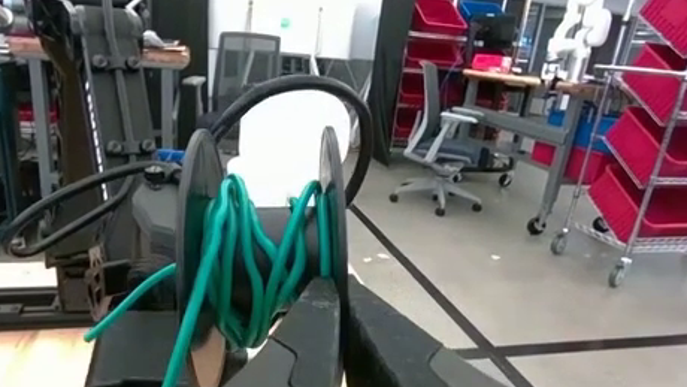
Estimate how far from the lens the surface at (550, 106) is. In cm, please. 361.0 cm.
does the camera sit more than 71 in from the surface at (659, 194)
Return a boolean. True
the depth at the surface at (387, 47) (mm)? 4513 mm.
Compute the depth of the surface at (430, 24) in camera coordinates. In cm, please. 437.2 cm.
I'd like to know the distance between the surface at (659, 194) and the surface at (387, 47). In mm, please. 2550 mm.
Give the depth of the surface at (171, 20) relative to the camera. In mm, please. 3688 mm.
